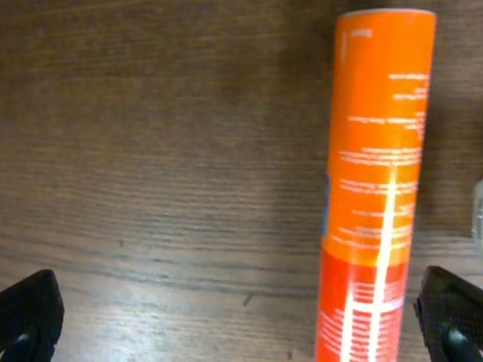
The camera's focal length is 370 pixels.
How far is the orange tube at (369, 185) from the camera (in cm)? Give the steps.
True size ≈ 2.7 cm
Opposite edges: (327, 182), (416, 189)
Size in the image = √((416 − 327)² + (189 − 182)²) = 89 px
Distance from the camera = focal length × true size / size in the image = 370 × 2.7 / 89 = 11.2 cm
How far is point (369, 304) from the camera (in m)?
0.12
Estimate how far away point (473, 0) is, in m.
0.12
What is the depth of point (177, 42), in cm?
14.4
